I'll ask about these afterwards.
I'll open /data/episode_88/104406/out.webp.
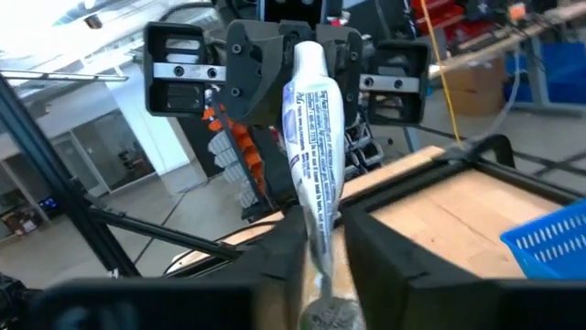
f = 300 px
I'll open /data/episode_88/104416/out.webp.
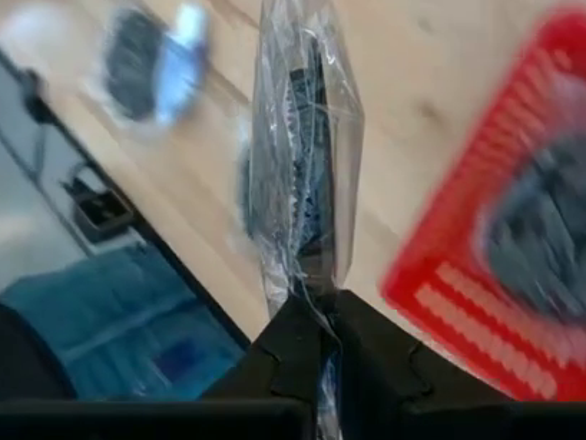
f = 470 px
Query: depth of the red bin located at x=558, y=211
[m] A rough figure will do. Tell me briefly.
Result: Approximately 0.2 m.
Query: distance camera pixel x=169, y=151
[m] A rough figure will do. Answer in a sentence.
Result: I'd say 0.4 m.
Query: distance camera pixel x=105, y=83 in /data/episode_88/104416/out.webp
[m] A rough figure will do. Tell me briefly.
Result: 0.4 m.
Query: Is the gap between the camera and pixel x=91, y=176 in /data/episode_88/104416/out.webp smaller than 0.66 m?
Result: yes
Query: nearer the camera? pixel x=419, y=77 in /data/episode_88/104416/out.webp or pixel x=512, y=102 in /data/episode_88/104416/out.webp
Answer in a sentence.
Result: Pretty sure it's pixel x=512, y=102 in /data/episode_88/104416/out.webp.
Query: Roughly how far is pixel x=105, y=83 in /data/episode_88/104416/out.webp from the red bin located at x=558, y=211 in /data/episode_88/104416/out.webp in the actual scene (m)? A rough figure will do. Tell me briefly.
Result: Roughly 0.4 m.
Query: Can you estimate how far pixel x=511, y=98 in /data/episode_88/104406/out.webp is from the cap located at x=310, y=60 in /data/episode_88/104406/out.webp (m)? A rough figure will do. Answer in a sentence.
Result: I get 3.5 m.
